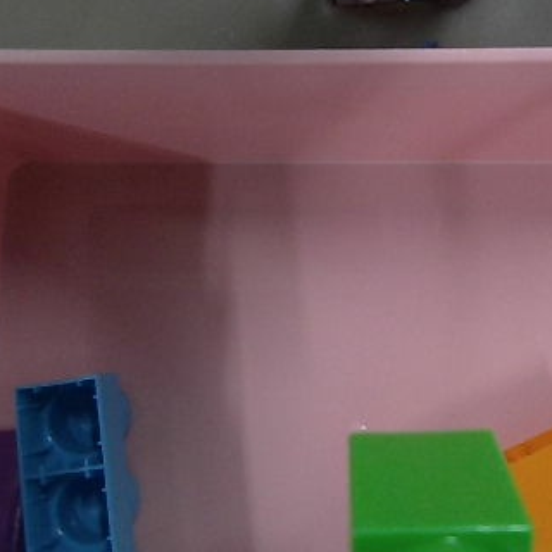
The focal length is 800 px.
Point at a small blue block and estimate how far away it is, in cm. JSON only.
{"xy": [80, 492], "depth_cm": 29.8}
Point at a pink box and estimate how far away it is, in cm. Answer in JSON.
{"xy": [309, 247], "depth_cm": 33.0}
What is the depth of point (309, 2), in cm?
34.9
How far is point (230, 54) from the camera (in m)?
0.242
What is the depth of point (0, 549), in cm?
28.1
